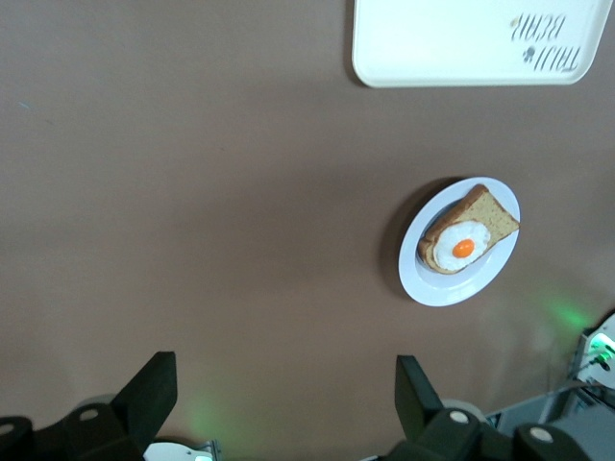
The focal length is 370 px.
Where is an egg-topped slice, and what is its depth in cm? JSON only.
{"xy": [462, 244], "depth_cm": 55.5}
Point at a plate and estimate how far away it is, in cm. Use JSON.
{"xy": [432, 288], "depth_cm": 60.0}
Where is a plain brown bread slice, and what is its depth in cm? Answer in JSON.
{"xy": [479, 206], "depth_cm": 53.2}
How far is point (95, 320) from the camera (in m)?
0.467
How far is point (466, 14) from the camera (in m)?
0.452
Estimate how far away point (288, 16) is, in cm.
39.4
